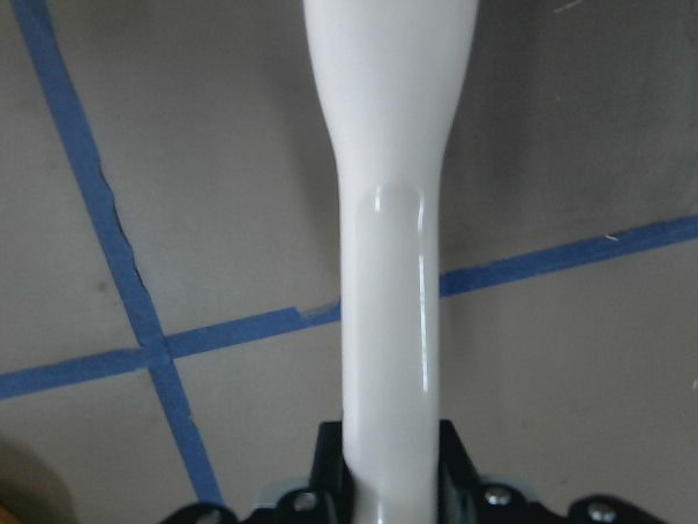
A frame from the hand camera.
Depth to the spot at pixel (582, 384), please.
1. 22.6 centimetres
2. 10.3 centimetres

1

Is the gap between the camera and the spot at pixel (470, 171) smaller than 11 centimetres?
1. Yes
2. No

2

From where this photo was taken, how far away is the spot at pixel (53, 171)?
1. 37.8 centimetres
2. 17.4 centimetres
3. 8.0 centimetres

2

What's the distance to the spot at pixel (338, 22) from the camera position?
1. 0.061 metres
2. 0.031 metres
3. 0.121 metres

3

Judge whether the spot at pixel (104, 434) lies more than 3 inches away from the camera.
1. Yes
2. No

1

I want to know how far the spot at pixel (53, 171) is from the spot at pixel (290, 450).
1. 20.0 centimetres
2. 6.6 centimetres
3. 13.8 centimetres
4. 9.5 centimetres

3

